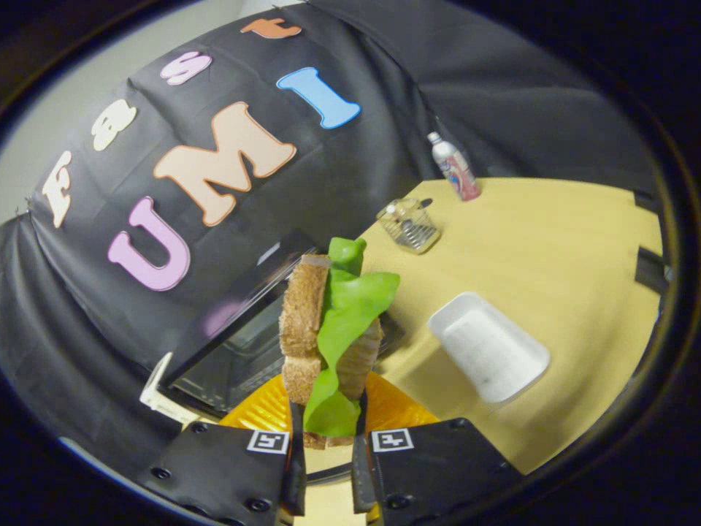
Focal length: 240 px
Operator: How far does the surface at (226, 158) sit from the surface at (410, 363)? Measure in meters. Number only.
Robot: 0.716
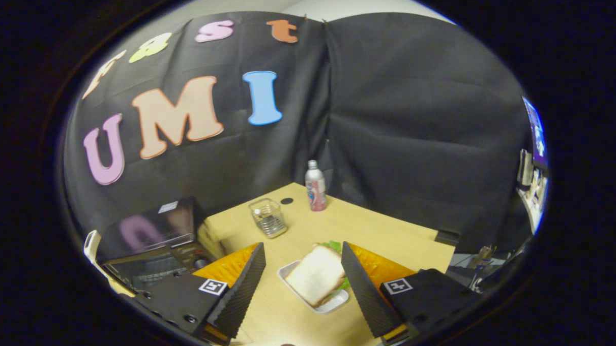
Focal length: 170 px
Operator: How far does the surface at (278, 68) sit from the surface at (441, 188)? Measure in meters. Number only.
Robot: 1.042
